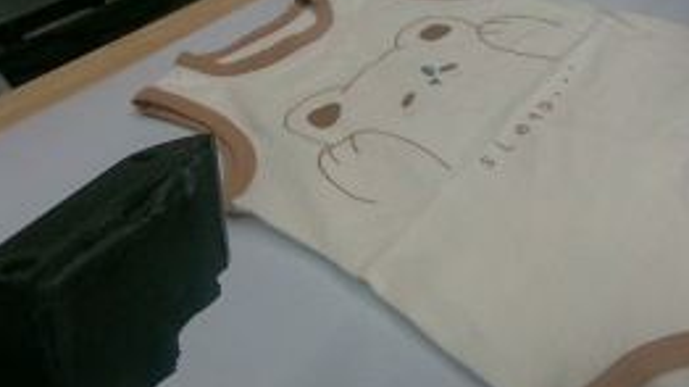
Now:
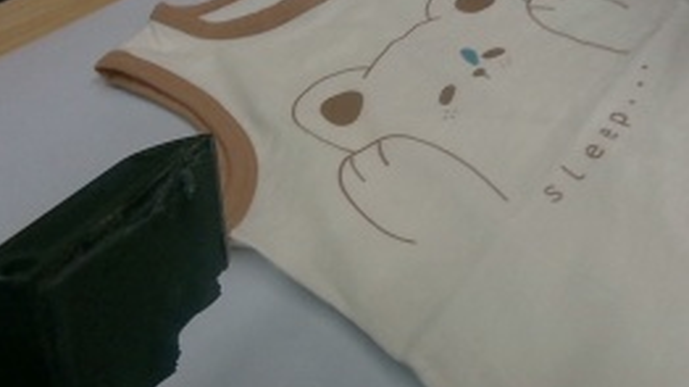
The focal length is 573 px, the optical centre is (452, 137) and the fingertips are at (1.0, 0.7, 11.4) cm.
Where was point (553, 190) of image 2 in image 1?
[487, 159]
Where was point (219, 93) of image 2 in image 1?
[228, 112]
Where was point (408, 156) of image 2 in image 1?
[374, 144]
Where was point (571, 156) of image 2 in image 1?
[504, 134]
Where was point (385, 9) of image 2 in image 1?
[362, 43]
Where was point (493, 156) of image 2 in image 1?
[441, 139]
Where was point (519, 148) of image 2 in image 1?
[462, 132]
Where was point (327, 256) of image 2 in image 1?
[307, 214]
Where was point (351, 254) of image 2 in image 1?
[326, 212]
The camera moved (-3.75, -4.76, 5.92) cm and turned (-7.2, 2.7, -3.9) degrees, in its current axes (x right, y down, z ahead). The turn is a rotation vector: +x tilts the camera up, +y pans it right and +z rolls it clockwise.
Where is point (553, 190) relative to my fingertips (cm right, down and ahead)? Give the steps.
Match in image 1: (487, 159)
Lens distortion: small
Without the rotation = (487, 159) rotated by (7.2, -2.7, 3.9) degrees = (461, 88)
Parallax in y = 88 - 190 = -102 px
Pixels from centre = 88 - 137 = -49 px
Depth = (focal length * move down - pixels from centre * move ahead) / parallax = (573 * (-4.76) - (-49) * 5.92) / (-102) = (-2727.48 - (-290.08)) / (-102) = -2437.4 / (-102) = 23.9 cm
Right of the camera = (x - centre x) * depth / focal length = (553 - 452) * 23.9 / 573 = 4.2 cm
Down from the camera = (y - centre y) * depth / focal length = (190 - 137) * 23.9 / 573 = 2.2 cm
From the fingertips = (right, down, depth) - fingertips = (4.2, 2.2, 23.9) - (1.0, 0.7, 11.4) = (3.2, 1.5, 12.5) cm
Between the fingers? no
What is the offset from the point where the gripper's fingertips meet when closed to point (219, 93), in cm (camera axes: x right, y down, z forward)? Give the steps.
Match in image 1: (228, 112)
Lens distortion: small
Without the rotation = (228, 112) rotated by (7.2, -2.7, 3.9) degrees = (197, 21)
Parallax in y = 21 - 93 = -72 px
Pixels from centre = 21 - 137 = -116 px
Depth = (focal length * move down - pixels from centre * move ahead) / parallax = (573 * (-4.76) - (-116) * 5.92) / (-72) = (-2727.48 - (-686.72)) / (-72) = -2040.76 / (-72) = 28.3 cm
Right of the camera = (x - centre x) * depth / focal length = (219 - 452) * 28.3 / 573 = -11.5 cm
Down from the camera = (y - centre y) * depth / focal length = (93 - 137) * 28.3 / 573 = -2.2 cm
From the fingertips = (right, down, depth) - fingertips = (-11.5, -2.2, 28.3) - (1.0, 0.7, 11.4) = (-12.5, -2.9, 16.9) cm
Between the fingers? no
